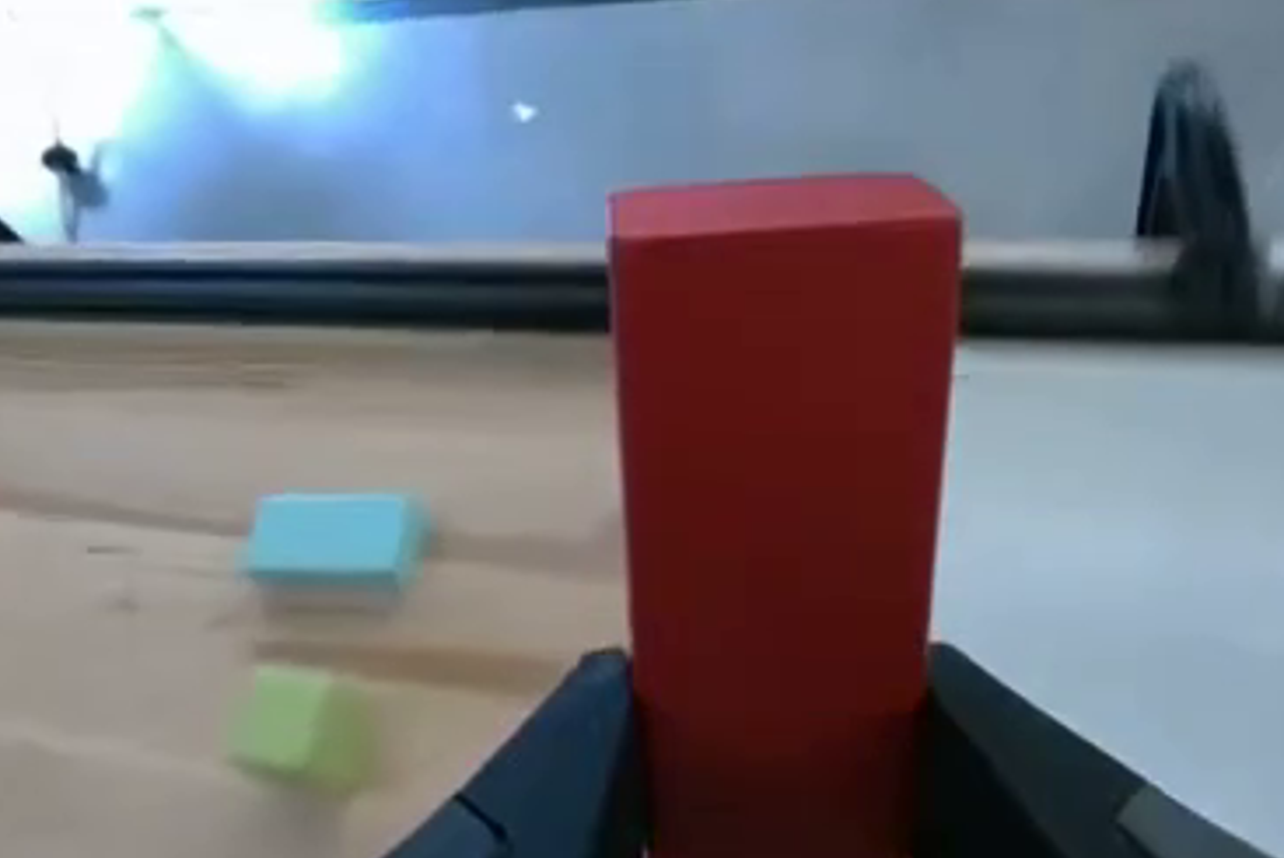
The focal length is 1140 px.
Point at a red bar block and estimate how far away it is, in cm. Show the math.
Pixel: (781, 397)
Edges: (628, 590), (932, 590)
Size in pixels = 932 - 628 = 304 px
Actual size ≈ 2.4 cm
Distance from the camera = focal length × actual size / size in pixels = 1140 × 2.4 / 304 = 9.0 cm
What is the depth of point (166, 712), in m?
0.405
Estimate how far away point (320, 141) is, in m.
2.002
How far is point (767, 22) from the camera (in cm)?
184.0
